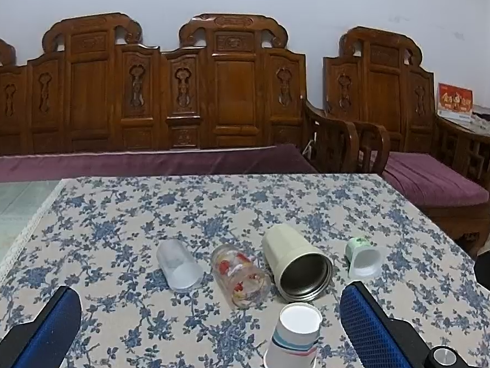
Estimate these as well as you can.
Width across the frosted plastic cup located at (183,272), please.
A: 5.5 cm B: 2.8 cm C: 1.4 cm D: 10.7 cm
A
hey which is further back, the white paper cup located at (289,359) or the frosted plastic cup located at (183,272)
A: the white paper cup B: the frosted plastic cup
B
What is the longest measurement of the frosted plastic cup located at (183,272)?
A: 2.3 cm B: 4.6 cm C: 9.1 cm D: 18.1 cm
C
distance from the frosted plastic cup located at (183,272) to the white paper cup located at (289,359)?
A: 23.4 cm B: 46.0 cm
A
